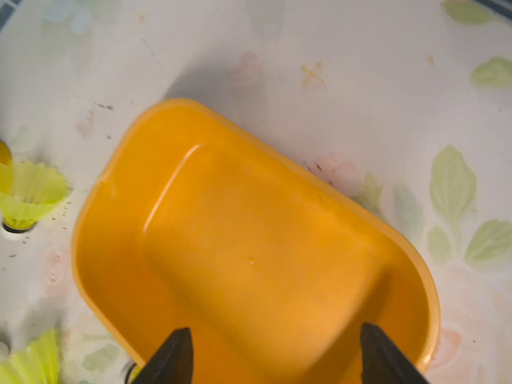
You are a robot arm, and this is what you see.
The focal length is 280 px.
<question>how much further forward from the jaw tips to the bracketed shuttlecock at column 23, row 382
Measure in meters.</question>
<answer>0.091</answer>
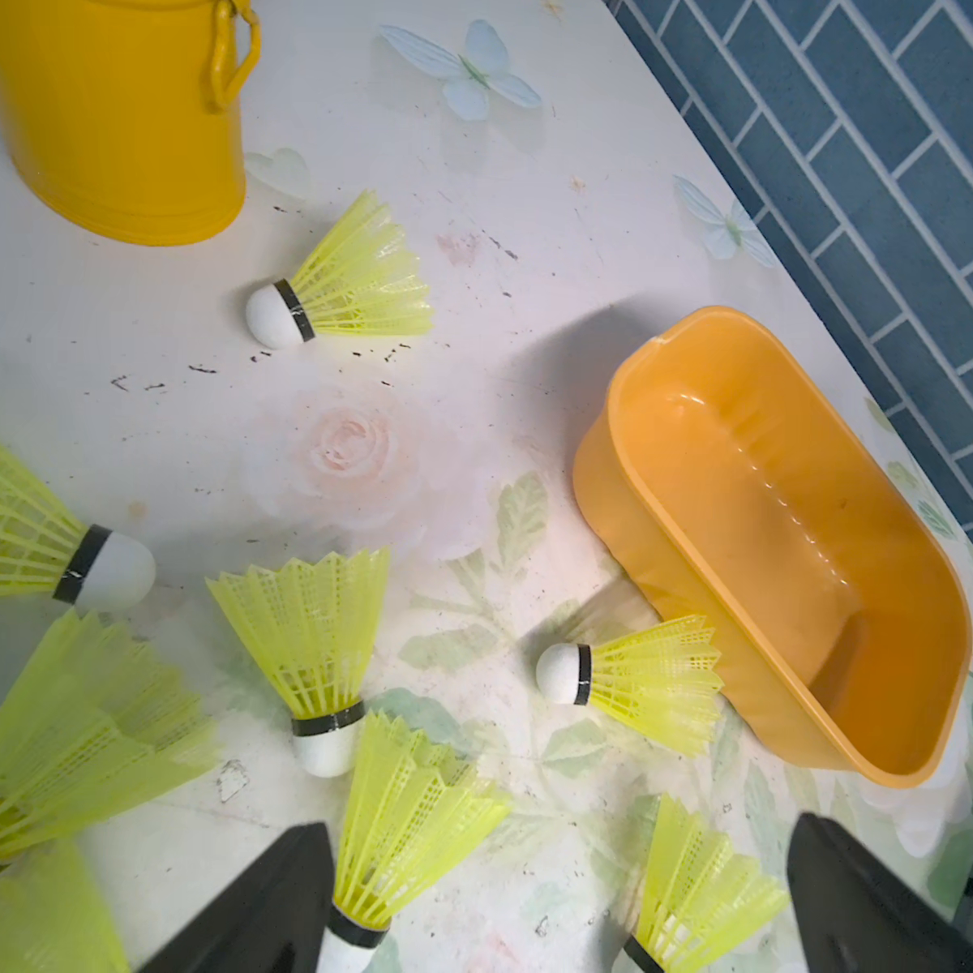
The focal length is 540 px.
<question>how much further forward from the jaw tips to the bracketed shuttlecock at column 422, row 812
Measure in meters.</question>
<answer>0.058</answer>
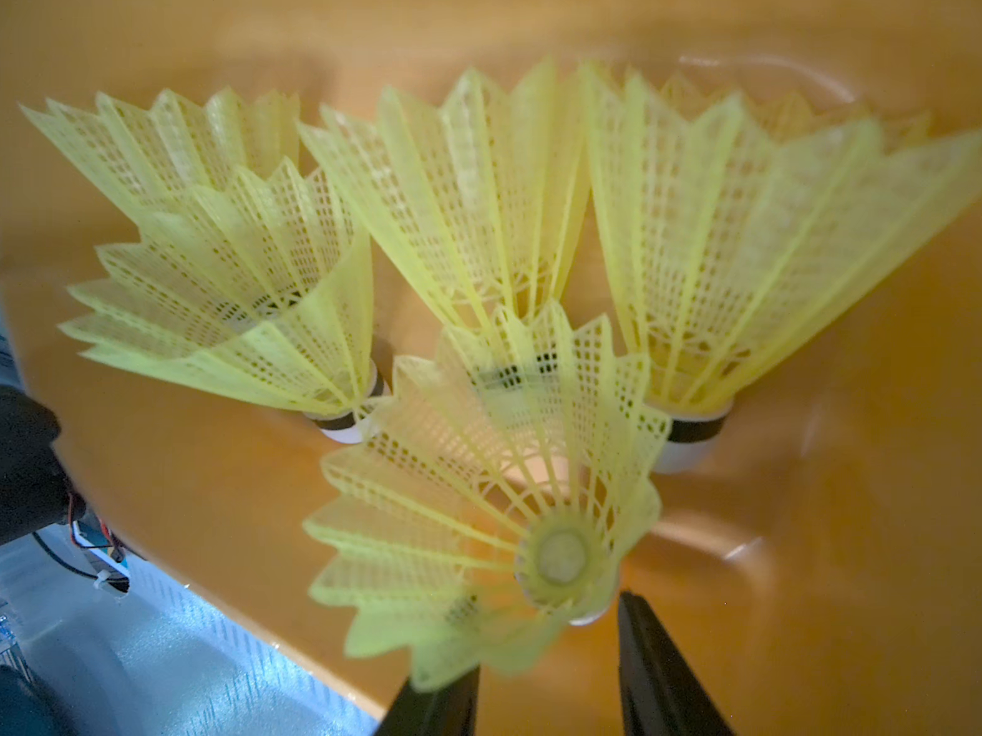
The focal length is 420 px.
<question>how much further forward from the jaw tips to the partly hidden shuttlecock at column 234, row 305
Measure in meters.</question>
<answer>0.053</answer>
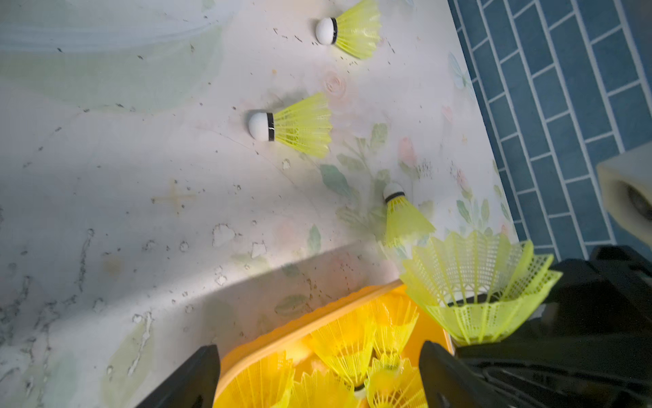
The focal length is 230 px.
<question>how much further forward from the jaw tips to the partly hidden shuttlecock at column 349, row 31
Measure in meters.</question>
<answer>0.303</answer>
